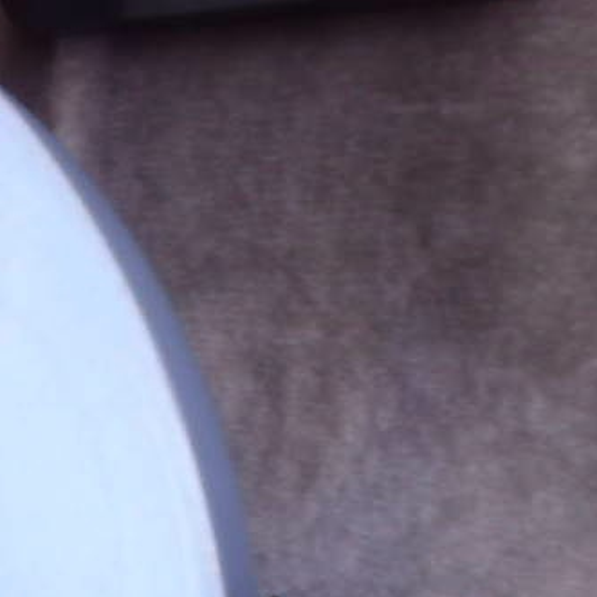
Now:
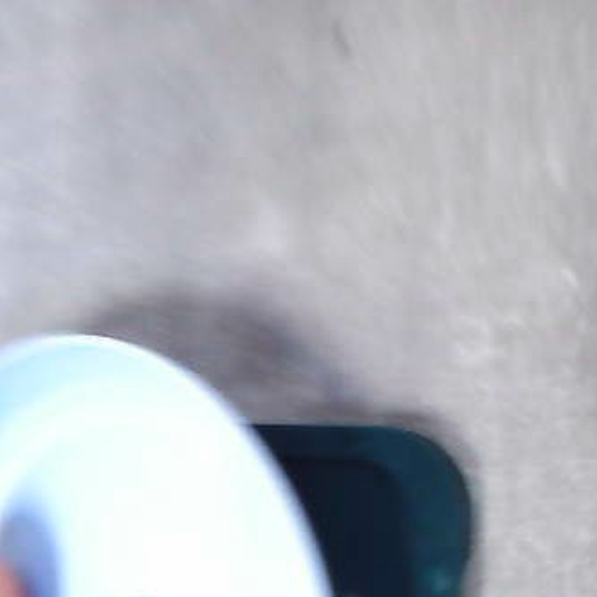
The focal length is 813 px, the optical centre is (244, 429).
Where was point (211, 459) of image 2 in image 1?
out of view
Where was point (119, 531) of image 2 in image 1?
out of view
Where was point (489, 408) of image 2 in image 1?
out of view
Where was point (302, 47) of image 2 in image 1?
out of view
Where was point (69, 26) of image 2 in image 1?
out of view
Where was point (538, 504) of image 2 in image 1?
out of view
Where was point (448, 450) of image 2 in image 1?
out of view
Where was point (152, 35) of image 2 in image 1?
out of view
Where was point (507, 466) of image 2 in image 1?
out of view
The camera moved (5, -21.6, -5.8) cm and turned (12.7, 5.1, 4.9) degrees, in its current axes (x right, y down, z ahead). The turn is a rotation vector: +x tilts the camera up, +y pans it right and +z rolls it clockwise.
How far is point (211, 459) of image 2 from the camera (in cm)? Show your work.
In image 1: out of view, so can't triangulate
Depth ≈ 24.1 cm
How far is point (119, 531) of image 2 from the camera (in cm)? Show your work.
In image 1: out of view, so can't triangulate
Depth ≈ 27.1 cm
